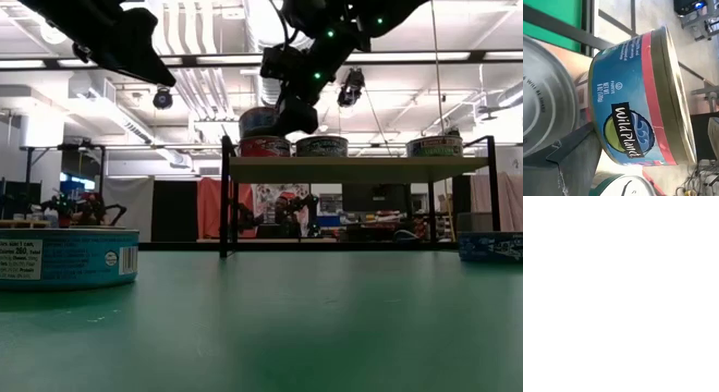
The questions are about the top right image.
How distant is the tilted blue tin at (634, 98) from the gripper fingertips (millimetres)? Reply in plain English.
Straight-line range from the fingertips to the tilted blue tin at (634, 98): 34 millimetres.

